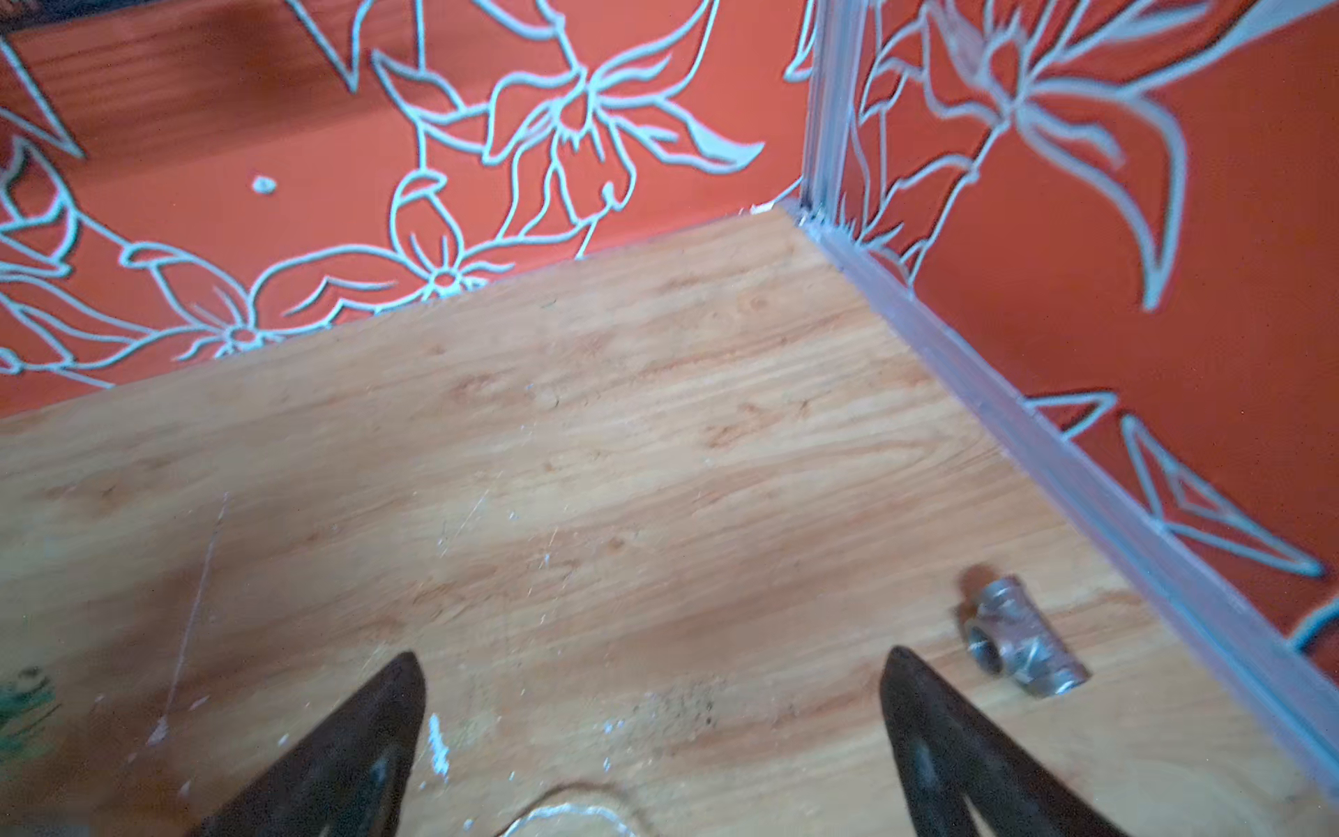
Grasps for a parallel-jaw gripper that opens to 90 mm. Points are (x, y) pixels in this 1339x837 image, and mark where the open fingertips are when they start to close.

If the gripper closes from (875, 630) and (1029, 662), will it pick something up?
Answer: No

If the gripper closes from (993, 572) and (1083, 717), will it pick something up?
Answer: Yes

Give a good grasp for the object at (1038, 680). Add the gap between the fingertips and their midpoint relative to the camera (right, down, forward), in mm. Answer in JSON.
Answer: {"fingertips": [[953, 649], [1055, 626]], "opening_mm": 53, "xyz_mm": [178, 109, 238]}

